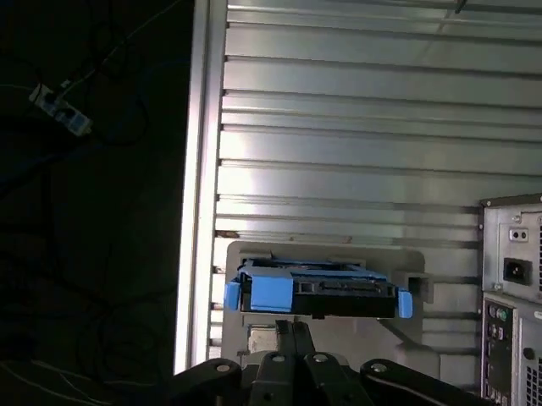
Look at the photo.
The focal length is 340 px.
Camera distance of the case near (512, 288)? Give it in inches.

13.3

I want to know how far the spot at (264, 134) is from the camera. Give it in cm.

37.9

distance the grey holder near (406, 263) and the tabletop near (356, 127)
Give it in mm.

163

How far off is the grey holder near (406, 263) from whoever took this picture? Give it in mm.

370

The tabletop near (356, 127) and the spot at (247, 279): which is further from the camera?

tabletop near (356, 127)

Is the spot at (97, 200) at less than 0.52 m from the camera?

No

